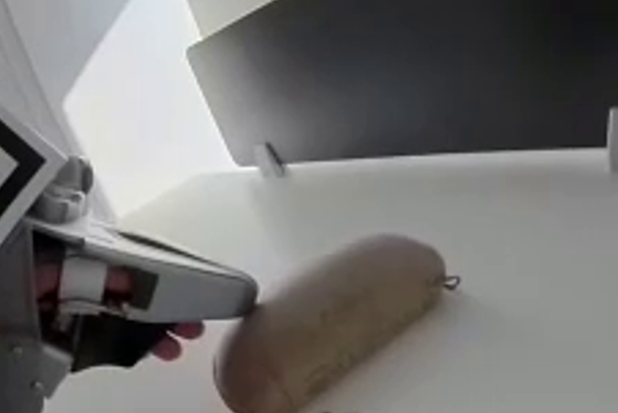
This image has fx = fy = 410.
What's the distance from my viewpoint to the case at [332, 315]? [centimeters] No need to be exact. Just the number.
24
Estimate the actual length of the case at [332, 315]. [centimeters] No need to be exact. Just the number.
16
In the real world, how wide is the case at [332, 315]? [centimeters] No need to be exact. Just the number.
7
